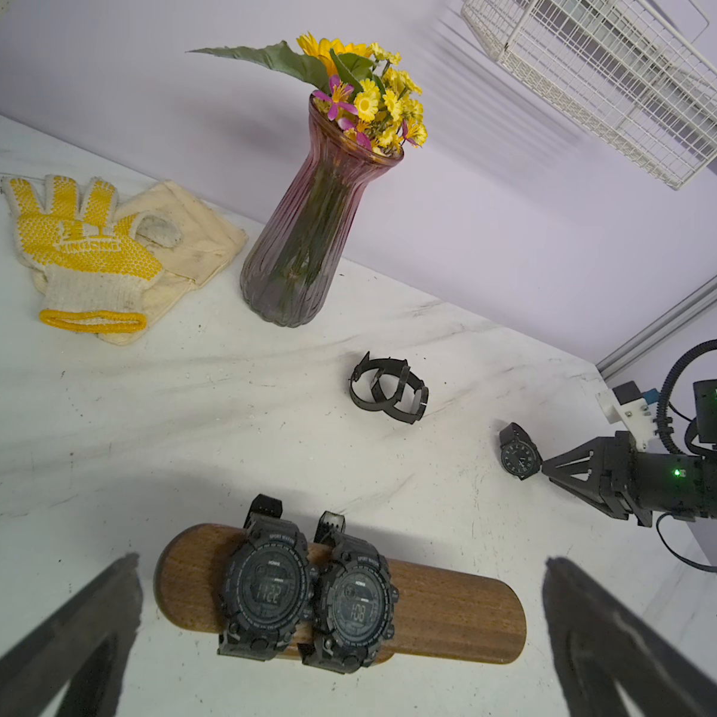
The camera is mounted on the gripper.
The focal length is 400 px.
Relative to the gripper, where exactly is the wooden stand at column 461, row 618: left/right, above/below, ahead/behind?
7.8 cm right, 18.6 cm down and 10.6 cm forward.
